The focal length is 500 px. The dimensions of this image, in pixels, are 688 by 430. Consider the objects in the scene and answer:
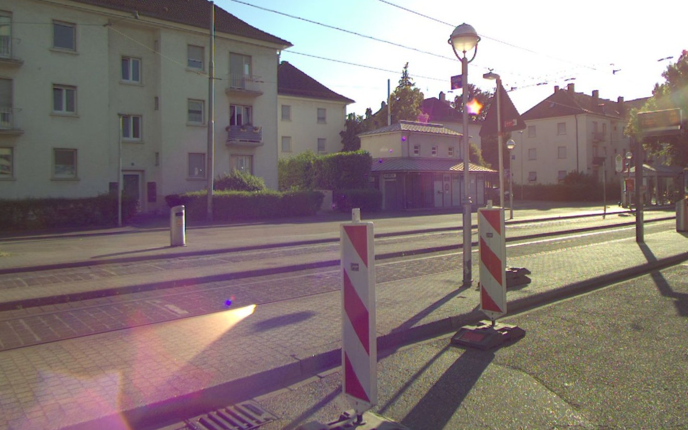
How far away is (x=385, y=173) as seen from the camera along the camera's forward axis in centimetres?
3385

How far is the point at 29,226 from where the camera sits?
63.7 feet

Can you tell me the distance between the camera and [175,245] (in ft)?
44.0

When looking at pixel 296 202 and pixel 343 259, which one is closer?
pixel 343 259

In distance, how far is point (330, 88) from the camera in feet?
169

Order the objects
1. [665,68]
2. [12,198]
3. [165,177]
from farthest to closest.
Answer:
[665,68] > [165,177] > [12,198]

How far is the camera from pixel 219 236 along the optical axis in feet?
54.6

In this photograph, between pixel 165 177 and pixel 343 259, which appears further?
pixel 165 177

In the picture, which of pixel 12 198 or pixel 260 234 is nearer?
pixel 260 234

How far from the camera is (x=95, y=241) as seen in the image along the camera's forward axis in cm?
1561

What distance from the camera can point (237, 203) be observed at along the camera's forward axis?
24.4 metres

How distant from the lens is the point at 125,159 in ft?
85.0

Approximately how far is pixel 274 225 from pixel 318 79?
109 ft

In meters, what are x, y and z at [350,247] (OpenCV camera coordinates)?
(0.15, 0.76, 12.41)

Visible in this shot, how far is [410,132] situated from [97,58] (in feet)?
66.1

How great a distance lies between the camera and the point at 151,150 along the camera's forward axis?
26697 mm

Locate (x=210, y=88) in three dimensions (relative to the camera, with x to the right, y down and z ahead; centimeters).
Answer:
(-750, -686, 2797)

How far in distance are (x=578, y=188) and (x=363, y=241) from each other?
44146 millimetres

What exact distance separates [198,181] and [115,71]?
683 cm

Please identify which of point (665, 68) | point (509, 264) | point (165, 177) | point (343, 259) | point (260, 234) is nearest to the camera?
point (509, 264)

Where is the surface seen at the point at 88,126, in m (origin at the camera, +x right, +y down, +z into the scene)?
(-12.26, -4.12, 24.19)

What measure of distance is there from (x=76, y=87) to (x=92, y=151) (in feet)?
9.80

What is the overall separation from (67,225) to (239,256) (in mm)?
11915
